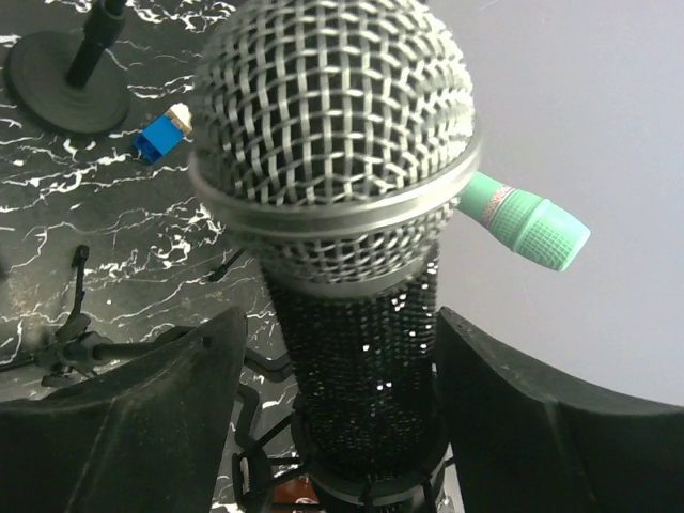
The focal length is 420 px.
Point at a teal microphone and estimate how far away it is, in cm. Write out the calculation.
Position in the image: (532, 227)
Opposite edges: (505, 245), (537, 196)
Size in pixels = √((537 − 505)² + (245 − 196)²) = 59 px
Real size ≈ 4.2 cm
Depth = focal length × real size / size in pixels = 420 × 4.2 / 59 = 29.9 cm
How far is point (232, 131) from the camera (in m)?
0.078
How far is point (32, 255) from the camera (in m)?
0.392
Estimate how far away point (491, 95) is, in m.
0.530
